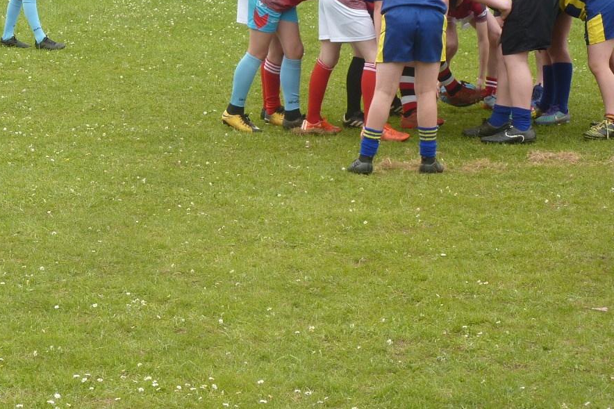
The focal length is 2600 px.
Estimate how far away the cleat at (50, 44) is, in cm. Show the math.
Opposite edges: (36, 44), (65, 47)
Actual size ≈ 22.4 cm
Size in pixels = √((65 - 36)² + (47 - 44)²) = 29 px
Depth = focal length × actual size / size in pixels = 2600 × 22.4 / 29 = 2008.3 cm
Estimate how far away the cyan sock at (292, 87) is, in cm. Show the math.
Opposite edges: (290, 58), (288, 110)
Actual size ≈ 28.2 cm
Size in pixels = √((290 - 288)² + (110 - 58)²) = 52 px
Depth = focal length × actual size / size in pixels = 2600 × 28.2 / 52 = 1410.0 cm
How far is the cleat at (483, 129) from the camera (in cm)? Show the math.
Opposite edges: (461, 133), (510, 122)
Actual size ≈ 26.2 cm
Size in pixels = √((510 - 461)² + (133 - 122)²) = 50 px
Depth = focal length × actual size / size in pixels = 2600 × 26.2 / 50 = 1362.4 cm
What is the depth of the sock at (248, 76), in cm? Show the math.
Opposite edges: (252, 55), (232, 105)
Actual size ≈ 28.9 cm
Size in pixels = √((252 - 232)² + (105 - 55)²) = 54 px
Depth = focal length × actual size / size in pixels = 2600 × 28.9 / 54 = 1391.5 cm
